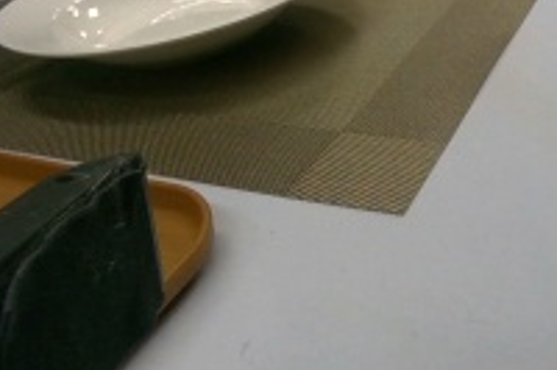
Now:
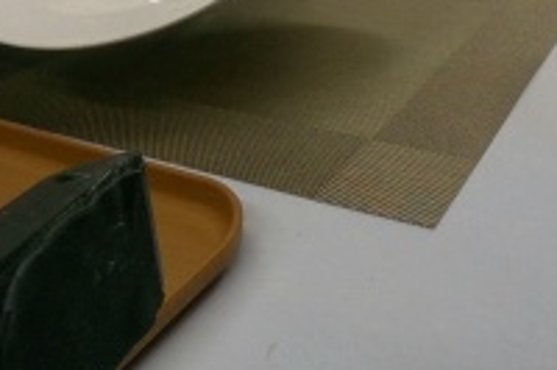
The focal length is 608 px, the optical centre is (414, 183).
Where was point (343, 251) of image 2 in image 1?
[315, 245]
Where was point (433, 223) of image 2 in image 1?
[402, 210]
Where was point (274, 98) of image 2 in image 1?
[245, 100]
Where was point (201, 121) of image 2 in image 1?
[175, 128]
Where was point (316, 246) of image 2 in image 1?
[288, 242]
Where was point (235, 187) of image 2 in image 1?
[205, 191]
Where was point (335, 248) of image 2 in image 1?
[307, 243]
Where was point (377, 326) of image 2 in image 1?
[348, 316]
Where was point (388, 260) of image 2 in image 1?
[359, 250]
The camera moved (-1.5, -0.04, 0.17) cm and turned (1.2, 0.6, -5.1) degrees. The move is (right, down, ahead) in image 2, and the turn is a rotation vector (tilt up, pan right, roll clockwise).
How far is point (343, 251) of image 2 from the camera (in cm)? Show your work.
Same point in image 1: (315, 245)
Lens distortion: small
With the camera's turn undone = (315, 245) rotated by (-1.2, -0.6, 5.1) degrees = (303, 249)
Disparity in x = 303 - 343 = -40 px
Pixels from centre = 303 - 414 = -111 px
Depth = (focal length × move right - pixels from centre × move ahead) / disparity = (608 × (-1.5) - (-111) × 0.17) / (-40) = (-912 - (-18.87)) / (-40) = -893.13 / (-40) = 22.3 cm
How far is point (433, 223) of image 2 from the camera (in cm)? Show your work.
Same point in image 1: (402, 210)
Lens distortion: small
With the camera's turn undone = (402, 210) rotated by (-1.2, -0.6, 5.1) degrees = (393, 221)
Disparity in x = 393 - 433 = -40 px
Pixels from centre = 393 - 414 = -21 px
Depth = (focal length × move right - pixels from centre × move ahead) / disparity = (608 × (-1.5) - (-21) × 0.17) / (-40) = (-912 - (-3.57)) / (-40) = -908.43 / (-40) = 22.7 cm
